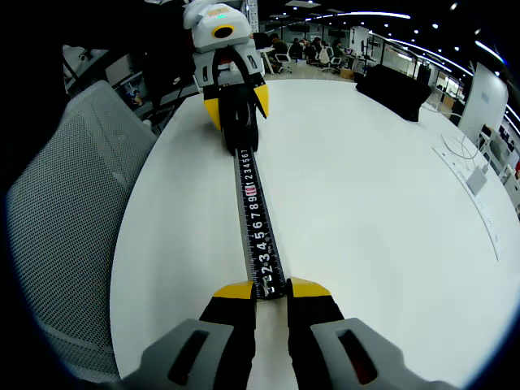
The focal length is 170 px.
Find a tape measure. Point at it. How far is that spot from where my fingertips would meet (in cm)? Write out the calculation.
Where the fingertips would meet: at (271, 278), depth ≈ 12.5 cm
Tape measure: at (261, 248), depth ≈ 13.7 cm
Forward = object depth − fingertip depth = 13.7 − 12.5 = 1.2 cm
Right of the fingertips ≈ -0.8 cm
Down from the fingertips ≈ -2.2 cm
Straight-line distance = √(forward² + right² + down²) = √(1.2² + (-0.8)² + (-2.2)²) = 2.6 cm
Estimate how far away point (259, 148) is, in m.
0.233
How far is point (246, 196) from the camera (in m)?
0.168
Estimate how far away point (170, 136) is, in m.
0.289
